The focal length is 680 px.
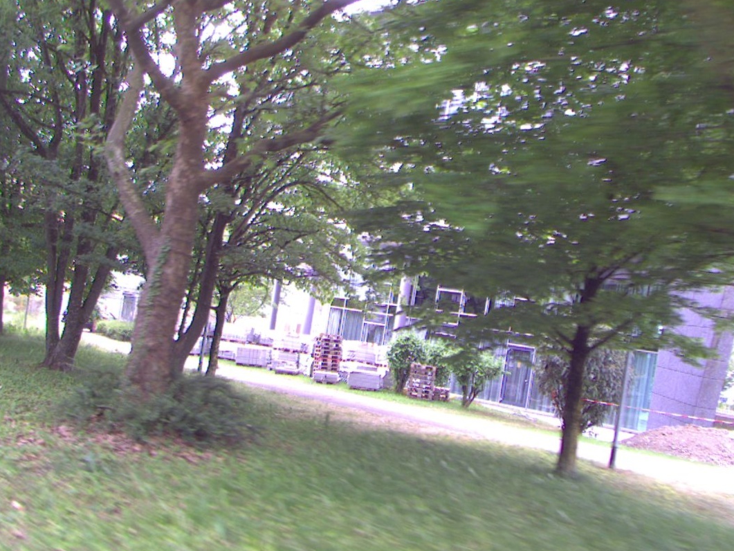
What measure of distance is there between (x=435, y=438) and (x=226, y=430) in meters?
5.87

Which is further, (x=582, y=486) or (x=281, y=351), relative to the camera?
(x=281, y=351)

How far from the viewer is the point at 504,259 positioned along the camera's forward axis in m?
5.54

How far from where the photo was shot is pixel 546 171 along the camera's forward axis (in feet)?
12.6

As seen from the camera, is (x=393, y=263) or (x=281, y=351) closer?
(x=393, y=263)

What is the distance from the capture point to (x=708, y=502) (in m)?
9.58

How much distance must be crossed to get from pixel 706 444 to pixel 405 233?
10521mm

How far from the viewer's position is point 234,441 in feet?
26.6

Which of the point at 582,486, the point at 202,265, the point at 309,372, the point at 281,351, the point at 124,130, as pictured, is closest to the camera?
the point at 582,486

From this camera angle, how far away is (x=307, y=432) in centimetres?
1078

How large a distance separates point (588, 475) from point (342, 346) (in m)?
18.9

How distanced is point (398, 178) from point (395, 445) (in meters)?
4.24

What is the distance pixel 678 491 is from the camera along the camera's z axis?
33.4ft

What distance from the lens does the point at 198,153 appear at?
8.45 metres

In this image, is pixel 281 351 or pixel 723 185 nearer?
pixel 723 185

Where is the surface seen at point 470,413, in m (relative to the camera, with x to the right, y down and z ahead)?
(3.17, 4.07, 20.49)

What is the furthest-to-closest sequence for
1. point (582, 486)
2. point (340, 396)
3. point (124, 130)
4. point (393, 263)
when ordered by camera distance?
point (340, 396) > point (393, 263) > point (124, 130) > point (582, 486)

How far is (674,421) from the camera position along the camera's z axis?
62.0 feet

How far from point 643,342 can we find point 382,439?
14.7 ft

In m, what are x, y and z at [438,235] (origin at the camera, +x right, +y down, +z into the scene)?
(1.16, -0.60, 10.97)

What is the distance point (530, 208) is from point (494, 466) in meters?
5.45

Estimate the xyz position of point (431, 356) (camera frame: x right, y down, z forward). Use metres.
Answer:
(2.43, 2.93, 25.44)

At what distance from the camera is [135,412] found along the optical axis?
738cm
